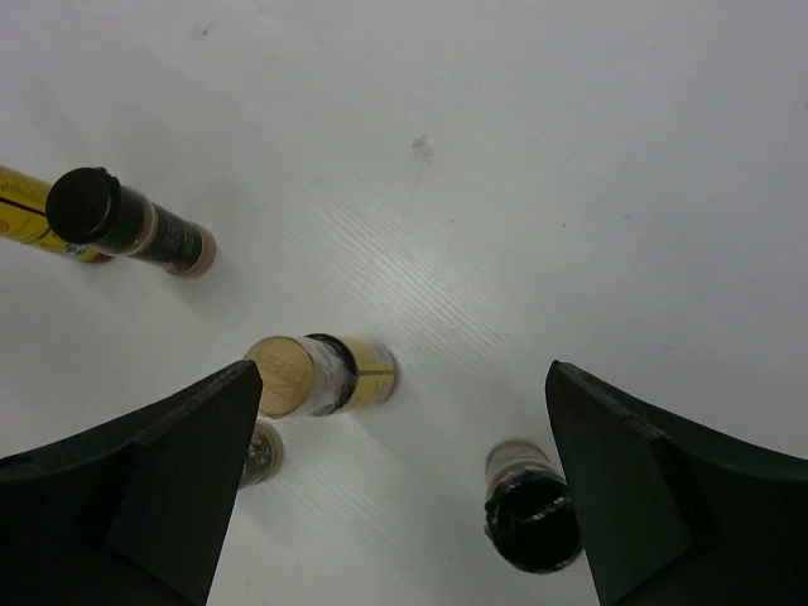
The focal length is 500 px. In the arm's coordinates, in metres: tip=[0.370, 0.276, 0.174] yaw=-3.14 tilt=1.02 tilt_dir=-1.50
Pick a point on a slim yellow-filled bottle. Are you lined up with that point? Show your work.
Slim yellow-filled bottle: at (23, 195)
Going straight down, the gripper lands at: (434, 376)
Offset right in the picture ≈ -0.228 m
Offset up in the picture ≈ 0.101 m
Picture right, in the arm's axes = (cos(yaw), sin(yaw)) = (cos(-3.14), sin(-3.14)) = (-1.000, -0.002)
Picture up, in the arm's axes = (-sin(yaw), cos(yaw)) = (0.002, -1.000)
Move = offset right · picture right + offset up · picture up = -0.228 · (-1.000, -0.002) + 0.101 · (0.002, -1.000) = (0.228, -0.101) m
Goal = tip + move = (0.370, 0.276) + (0.228, -0.101) = (0.598, 0.175) m
Length of the move = √(0.228² + (-0.101)²) = 0.249 m
Lined up (within 0.02 m)? 0.249 ≥ 0.02, so no
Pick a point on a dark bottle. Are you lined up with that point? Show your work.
Dark bottle: at (91, 208)
Going straight down, the gripper lands at: (434, 376)
Offset right in the picture ≈ -0.164 m
Offset up in the picture ≈ 0.082 m
Picture right, in the arm's axes = (cos(yaw), sin(yaw)) = (cos(-3.14), sin(-3.14)) = (-1.000, -0.002)
Picture up, in the arm's axes = (-sin(yaw), cos(yaw)) = (0.002, -1.000)
Move = offset right · picture right + offset up · picture up = -0.164 · (-1.000, -0.002) + 0.082 · (0.002, -1.000) = (0.164, -0.082) m
Goal = tip + move = (0.370, 0.276) + (0.164, -0.082) = (0.534, 0.194) m
Length of the move = √(0.164² + (-0.082)²) = 0.183 m
Lined up (within 0.02 m)? 0.183 ≥ 0.02, so no
